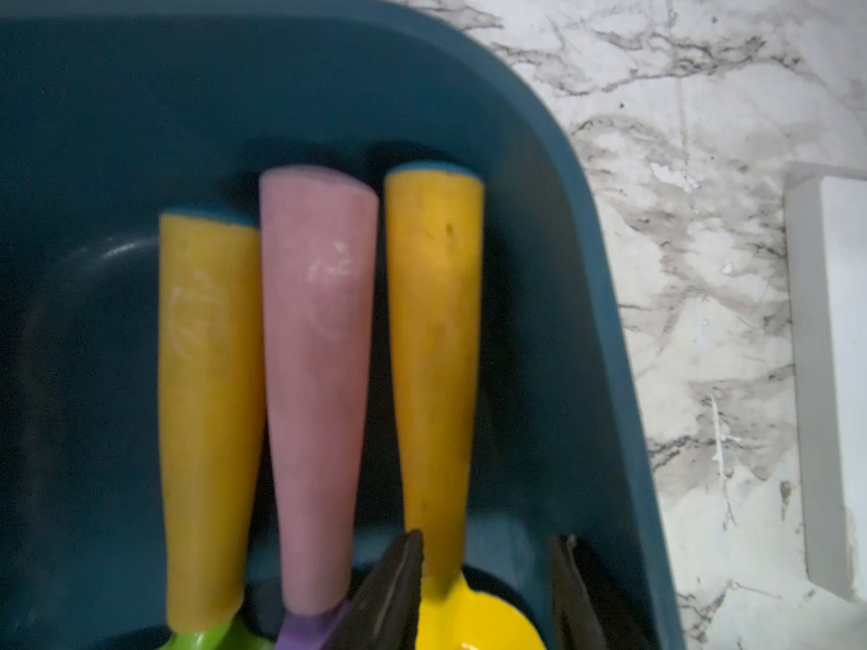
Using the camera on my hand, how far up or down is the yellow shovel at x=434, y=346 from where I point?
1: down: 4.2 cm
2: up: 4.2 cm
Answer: 2: up: 4.2 cm
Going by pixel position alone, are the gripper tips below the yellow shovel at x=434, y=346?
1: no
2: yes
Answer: 2: yes
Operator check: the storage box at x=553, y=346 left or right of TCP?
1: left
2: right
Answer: 2: right
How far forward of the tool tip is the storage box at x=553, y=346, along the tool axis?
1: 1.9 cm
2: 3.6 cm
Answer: 1: 1.9 cm
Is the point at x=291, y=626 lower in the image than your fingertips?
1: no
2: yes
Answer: 2: yes
